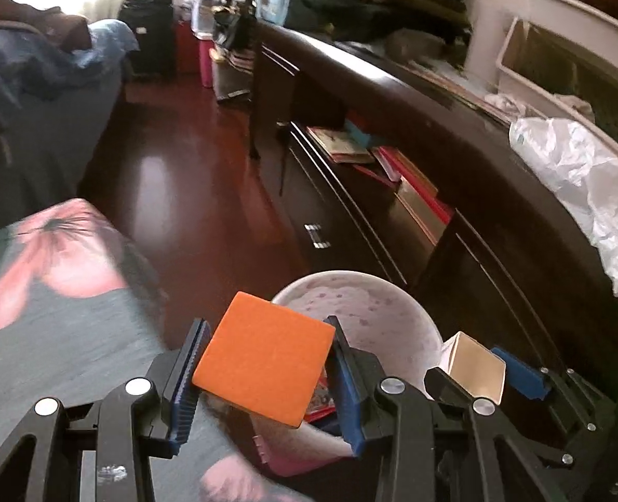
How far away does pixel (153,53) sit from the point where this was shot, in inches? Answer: 75.3 in
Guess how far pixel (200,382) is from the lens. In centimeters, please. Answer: 8.3 cm
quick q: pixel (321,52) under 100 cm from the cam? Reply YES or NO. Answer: YES
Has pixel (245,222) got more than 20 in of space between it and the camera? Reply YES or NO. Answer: YES
